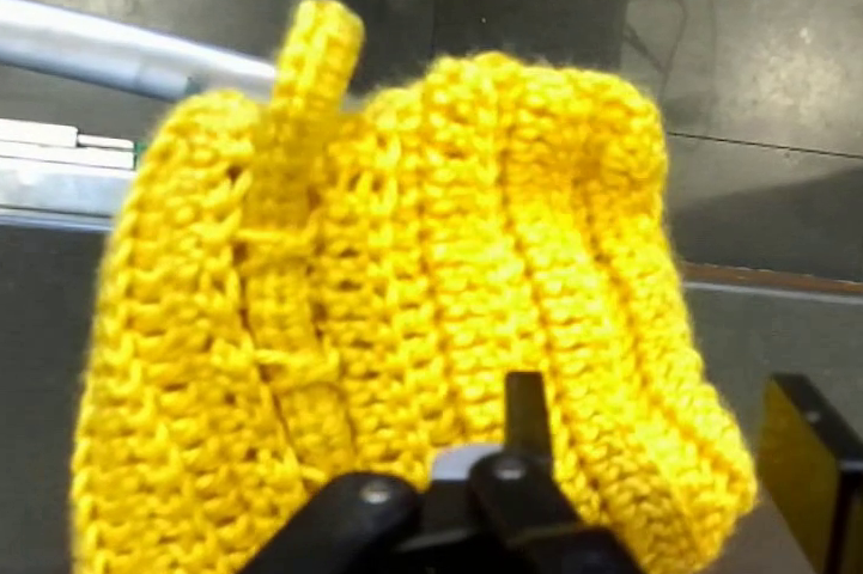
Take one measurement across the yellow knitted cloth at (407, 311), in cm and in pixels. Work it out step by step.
Physical span ≈ 14.2 cm
Edges: (83, 396), (667, 245)
Span in pixels = √((667 − 83)² + (396 − 245)²) = 603 px
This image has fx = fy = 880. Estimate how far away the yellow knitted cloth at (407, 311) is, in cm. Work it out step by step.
Distance from the camera = focal length × physical span / span in pixels = 880 × 14.2 / 603 = 20.7 cm
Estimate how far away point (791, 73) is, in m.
1.17
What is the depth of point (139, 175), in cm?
19.8
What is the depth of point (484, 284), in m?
0.20
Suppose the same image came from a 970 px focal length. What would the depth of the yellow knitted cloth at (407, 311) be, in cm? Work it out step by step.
Distance from the camera = focal length × physical span / span in pixels = 970 × 14.2 / 603 = 22.8 cm
